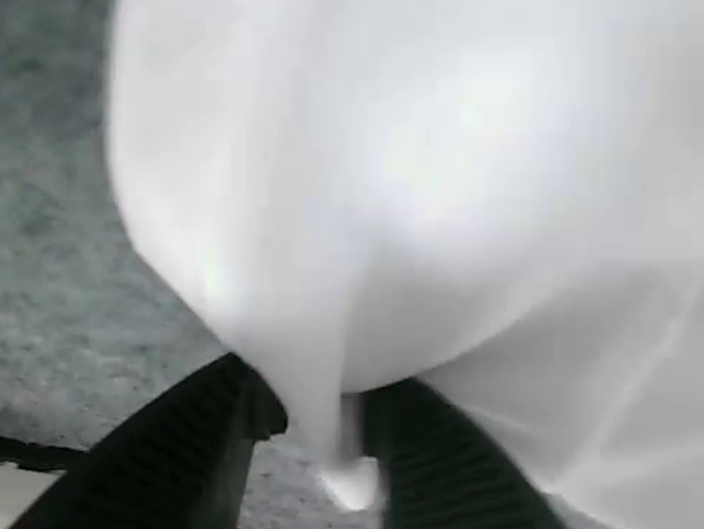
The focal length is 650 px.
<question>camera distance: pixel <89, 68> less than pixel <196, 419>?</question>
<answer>yes</answer>
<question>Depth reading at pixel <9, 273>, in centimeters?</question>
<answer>10.5 cm</answer>
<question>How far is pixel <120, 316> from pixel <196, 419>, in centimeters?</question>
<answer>2.2 cm</answer>
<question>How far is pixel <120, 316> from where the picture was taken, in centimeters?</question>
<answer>10.9 cm</answer>
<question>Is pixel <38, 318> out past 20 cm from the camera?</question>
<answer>no</answer>
